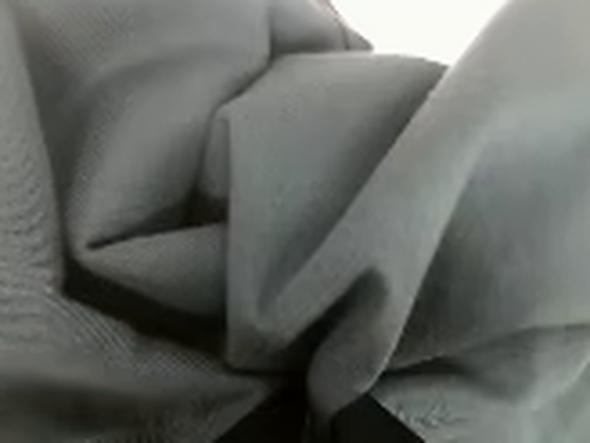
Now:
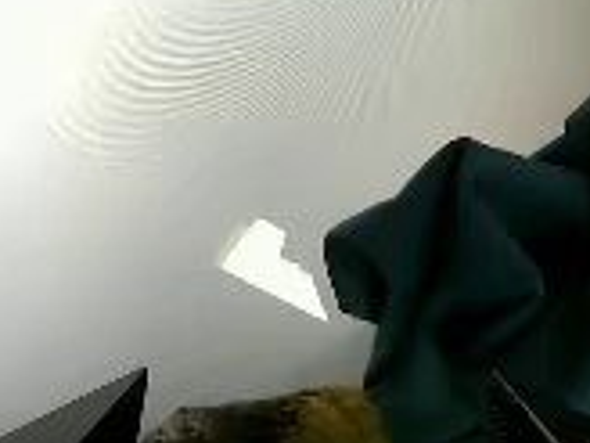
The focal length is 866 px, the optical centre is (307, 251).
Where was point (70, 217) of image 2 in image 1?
out of view
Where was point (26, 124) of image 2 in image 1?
out of view
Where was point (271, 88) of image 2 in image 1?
out of view
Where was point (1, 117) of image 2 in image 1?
out of view
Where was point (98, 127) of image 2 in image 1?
out of view
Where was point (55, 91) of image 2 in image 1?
out of view
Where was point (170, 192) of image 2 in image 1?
out of view
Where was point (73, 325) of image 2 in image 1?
out of view
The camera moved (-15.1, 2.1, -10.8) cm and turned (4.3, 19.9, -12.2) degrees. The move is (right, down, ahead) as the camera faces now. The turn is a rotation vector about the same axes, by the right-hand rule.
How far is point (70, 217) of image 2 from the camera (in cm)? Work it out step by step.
Match in image 1: out of view, so can't triangulate
Estimated depth ≈ 24.3 cm
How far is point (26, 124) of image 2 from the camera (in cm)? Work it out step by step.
Match in image 1: out of view, so can't triangulate
Estimated depth ≈ 22.5 cm
